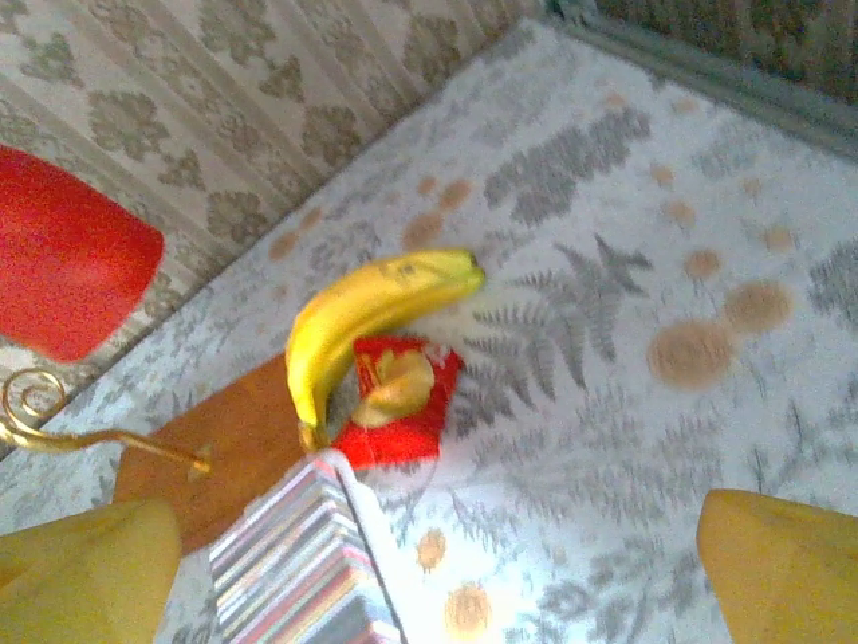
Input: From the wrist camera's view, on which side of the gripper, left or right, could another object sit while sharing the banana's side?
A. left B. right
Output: A
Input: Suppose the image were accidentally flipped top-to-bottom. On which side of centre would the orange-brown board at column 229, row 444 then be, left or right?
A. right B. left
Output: B
